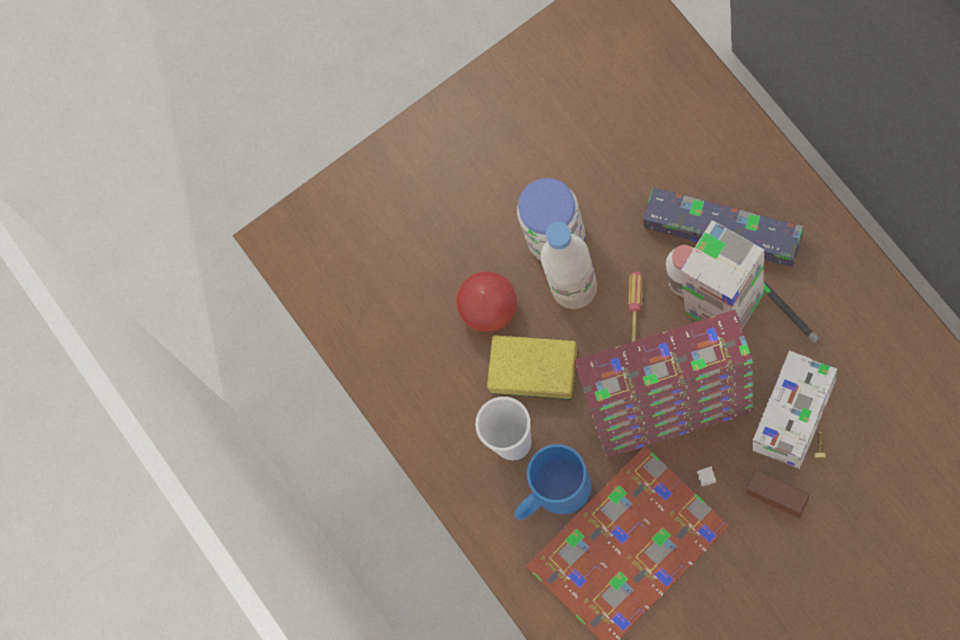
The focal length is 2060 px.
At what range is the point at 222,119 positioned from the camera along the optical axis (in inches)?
139.41

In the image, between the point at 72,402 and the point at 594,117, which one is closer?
the point at 594,117

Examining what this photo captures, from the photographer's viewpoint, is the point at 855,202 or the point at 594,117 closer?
the point at 594,117

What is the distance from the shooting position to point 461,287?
2.66 m

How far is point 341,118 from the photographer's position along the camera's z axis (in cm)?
351.3

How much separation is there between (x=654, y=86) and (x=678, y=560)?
638mm

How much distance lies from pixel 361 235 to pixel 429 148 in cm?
15.0

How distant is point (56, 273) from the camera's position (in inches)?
92.02

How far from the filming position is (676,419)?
8.322 feet

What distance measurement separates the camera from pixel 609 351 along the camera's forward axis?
93.44 inches

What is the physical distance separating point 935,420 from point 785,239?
0.30 meters

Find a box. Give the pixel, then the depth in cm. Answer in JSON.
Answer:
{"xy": [794, 409], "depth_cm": 254.5}

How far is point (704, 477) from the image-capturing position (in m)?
2.59

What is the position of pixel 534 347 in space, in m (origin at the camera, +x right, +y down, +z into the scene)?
(0.070, 0.035, 2.648)

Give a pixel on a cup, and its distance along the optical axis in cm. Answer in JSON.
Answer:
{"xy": [505, 427], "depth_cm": 265.5}

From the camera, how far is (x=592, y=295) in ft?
8.78

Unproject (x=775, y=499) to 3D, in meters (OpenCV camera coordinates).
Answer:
(0.365, 0.222, 2.551)

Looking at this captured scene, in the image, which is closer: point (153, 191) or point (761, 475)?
point (761, 475)

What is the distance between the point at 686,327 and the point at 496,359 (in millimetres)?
357
